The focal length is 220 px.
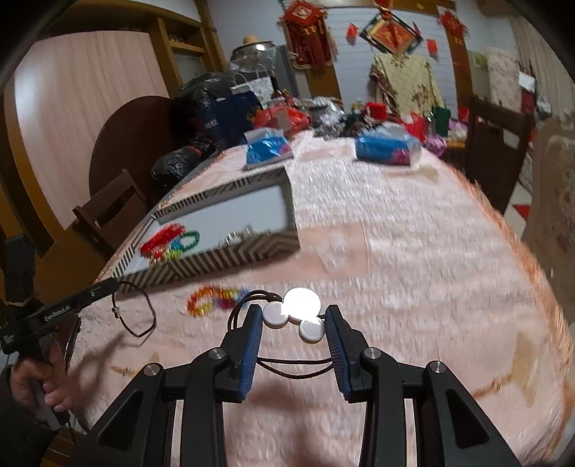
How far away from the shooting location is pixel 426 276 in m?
0.198

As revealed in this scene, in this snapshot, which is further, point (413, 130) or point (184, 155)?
point (413, 130)

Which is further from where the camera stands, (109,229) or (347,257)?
(109,229)

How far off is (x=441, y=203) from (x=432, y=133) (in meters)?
1.795

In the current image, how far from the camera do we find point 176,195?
618 millimetres

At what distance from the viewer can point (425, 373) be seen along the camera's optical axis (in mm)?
65

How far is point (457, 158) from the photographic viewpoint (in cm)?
136.0

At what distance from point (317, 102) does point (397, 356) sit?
42.97 inches

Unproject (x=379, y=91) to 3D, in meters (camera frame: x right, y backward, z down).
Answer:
(1.113, -2.024, -2.030)

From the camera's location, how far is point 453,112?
1961 millimetres

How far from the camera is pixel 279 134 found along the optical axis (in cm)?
56.8

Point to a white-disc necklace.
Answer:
(301, 305)

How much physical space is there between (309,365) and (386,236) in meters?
0.178

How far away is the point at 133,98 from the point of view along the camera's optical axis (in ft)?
3.118

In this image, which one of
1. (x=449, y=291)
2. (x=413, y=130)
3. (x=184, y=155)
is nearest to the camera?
(x=449, y=291)

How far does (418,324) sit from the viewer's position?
16.5 centimetres

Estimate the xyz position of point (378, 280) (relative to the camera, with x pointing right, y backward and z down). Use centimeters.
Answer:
(9.1, -21.2, 2.5)

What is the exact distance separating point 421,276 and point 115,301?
18.06 inches
